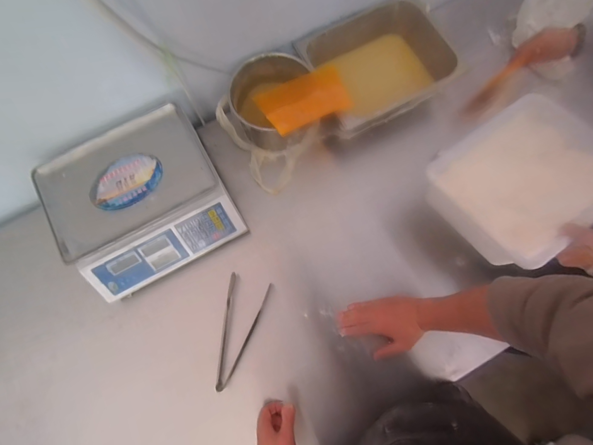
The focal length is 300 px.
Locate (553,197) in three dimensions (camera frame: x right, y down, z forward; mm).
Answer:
(487, -47, 571)

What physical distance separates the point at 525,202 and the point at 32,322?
106.3cm

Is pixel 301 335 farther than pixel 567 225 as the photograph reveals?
Yes

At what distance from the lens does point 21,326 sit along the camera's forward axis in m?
0.67

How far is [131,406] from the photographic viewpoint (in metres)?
0.66

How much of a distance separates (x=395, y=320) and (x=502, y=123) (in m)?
0.45

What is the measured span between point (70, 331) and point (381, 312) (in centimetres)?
69.2

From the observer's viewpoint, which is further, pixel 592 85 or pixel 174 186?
pixel 592 85

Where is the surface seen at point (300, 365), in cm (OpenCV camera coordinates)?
(1.0, 33.6, 71.0)

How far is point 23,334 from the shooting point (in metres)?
0.67

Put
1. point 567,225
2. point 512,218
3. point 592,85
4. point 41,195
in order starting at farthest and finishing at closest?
1. point 592,85
2. point 41,195
3. point 512,218
4. point 567,225

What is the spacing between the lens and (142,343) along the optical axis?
26.85 inches

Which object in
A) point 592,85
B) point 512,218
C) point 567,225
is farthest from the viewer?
point 592,85

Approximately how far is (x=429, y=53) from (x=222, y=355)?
0.87 metres

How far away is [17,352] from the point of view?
665mm

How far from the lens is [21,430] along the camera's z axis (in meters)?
0.63

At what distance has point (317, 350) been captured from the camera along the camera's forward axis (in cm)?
72.8

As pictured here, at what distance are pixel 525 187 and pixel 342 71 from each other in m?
0.52

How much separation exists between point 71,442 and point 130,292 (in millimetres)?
329

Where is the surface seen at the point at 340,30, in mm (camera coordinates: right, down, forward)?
(111, -482, 758)

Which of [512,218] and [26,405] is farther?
[26,405]

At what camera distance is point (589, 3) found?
0.81m

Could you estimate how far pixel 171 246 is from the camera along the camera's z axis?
64.1 centimetres
